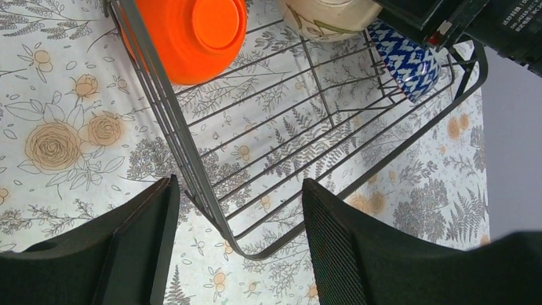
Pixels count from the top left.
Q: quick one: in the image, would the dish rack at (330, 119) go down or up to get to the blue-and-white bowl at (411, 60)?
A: up
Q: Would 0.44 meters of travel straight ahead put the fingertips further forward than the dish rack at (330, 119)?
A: Yes.
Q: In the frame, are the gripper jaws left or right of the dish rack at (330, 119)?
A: left
